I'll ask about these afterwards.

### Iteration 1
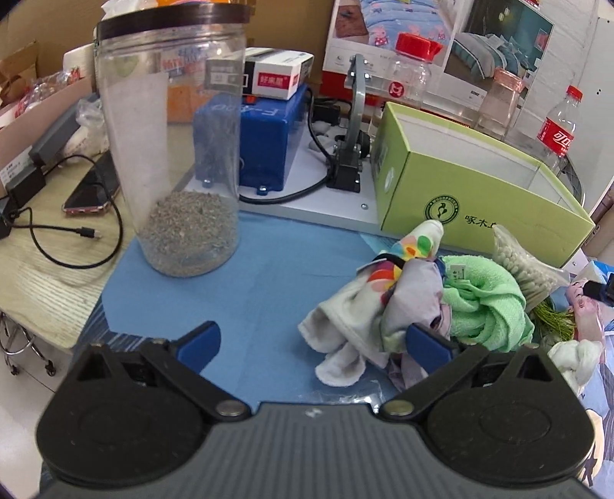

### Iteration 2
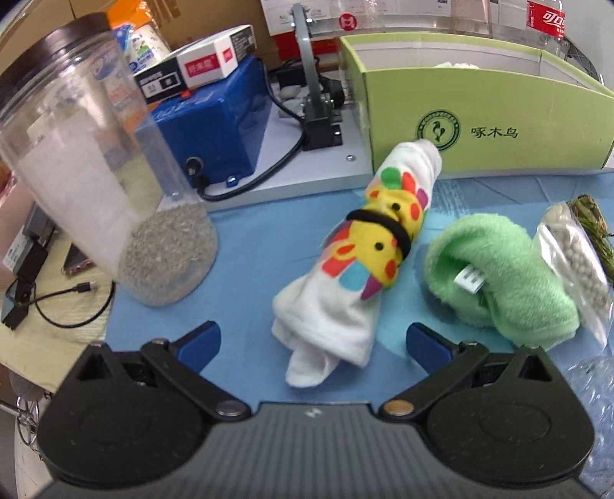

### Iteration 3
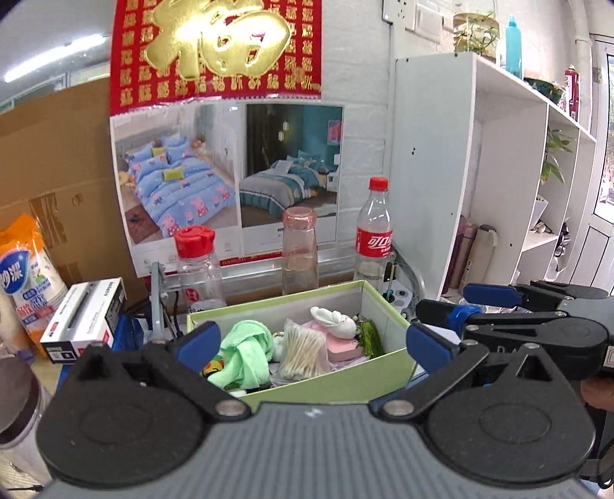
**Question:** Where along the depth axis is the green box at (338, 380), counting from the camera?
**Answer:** Around 28.8 cm.

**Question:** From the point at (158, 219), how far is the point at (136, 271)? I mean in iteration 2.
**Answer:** Close to 4.1 cm.

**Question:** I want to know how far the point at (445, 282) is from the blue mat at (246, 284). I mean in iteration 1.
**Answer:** roughly 16.2 cm

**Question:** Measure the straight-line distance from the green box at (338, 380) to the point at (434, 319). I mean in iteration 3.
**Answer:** Looks like 14.6 cm.

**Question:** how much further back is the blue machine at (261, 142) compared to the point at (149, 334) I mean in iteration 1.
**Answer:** Looks like 7.3 cm.

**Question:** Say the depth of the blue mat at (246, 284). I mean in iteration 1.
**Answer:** 22.6 cm.

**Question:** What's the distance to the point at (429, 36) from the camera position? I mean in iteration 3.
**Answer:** Somewhere near 46.1 cm.

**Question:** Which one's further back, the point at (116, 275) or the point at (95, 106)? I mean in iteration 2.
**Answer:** That would be the point at (116, 275).

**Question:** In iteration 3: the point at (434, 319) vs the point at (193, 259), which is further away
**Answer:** The point at (193, 259) is the more distant one.

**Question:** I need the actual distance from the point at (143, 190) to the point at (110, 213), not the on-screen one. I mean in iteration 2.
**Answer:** Straight line: 2.4 cm.

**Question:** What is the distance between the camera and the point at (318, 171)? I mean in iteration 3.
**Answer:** Depth: 51.5 cm.

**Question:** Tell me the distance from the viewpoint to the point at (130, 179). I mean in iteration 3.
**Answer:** Approximately 36.7 cm.

